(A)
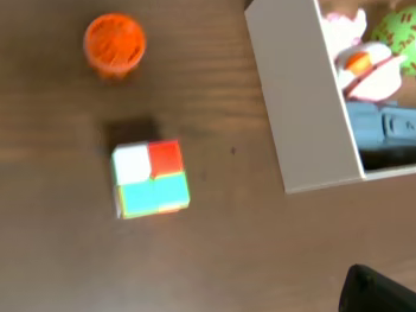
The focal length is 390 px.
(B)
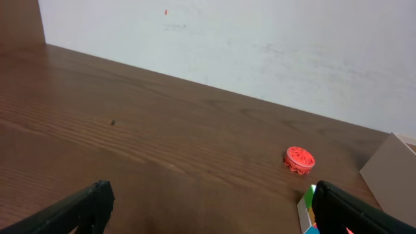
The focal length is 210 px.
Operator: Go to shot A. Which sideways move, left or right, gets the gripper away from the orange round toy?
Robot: right
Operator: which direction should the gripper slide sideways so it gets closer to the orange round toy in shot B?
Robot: right
